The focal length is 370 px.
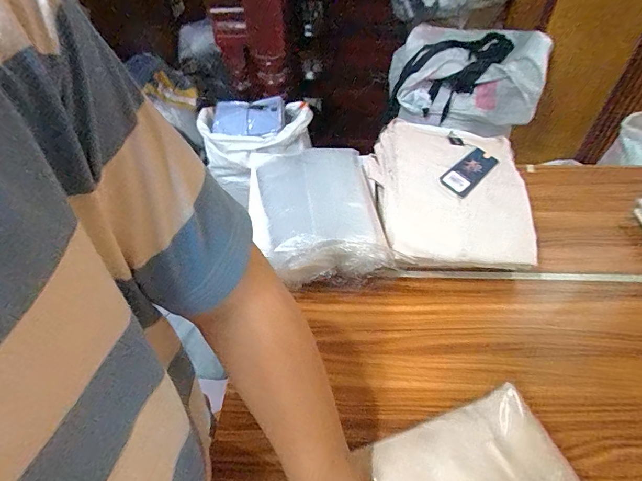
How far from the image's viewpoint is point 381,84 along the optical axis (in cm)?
166.3

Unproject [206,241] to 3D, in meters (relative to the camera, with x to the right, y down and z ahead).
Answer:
(-0.083, 0.001, 0.270)

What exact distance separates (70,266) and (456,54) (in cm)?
146.9

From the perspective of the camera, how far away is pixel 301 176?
0.625 meters

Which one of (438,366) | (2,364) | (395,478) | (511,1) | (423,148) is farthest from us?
(511,1)

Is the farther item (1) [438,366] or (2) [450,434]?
(1) [438,366]

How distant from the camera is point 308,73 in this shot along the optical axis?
7.206 ft

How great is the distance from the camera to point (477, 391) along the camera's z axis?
0.470 meters

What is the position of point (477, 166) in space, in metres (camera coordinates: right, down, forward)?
(0.254, -0.120, 0.603)

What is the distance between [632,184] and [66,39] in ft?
2.947

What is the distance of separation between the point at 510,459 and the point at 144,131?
18.06 inches

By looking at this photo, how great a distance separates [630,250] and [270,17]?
1163 mm

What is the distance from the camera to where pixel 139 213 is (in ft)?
0.775

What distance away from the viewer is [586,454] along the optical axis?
1.372 ft

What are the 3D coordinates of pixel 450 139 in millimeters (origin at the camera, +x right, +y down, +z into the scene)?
(218, -171, 630)

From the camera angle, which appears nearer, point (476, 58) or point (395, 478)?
point (395, 478)

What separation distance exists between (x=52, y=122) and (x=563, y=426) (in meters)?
0.562

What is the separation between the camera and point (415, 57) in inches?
58.49

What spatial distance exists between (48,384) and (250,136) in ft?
4.162

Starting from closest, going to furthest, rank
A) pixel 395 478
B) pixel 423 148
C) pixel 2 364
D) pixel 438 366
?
pixel 2 364 → pixel 395 478 → pixel 438 366 → pixel 423 148

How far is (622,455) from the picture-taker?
16.35 inches

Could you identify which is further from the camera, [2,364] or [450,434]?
[450,434]

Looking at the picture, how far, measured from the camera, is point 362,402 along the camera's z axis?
46.8cm
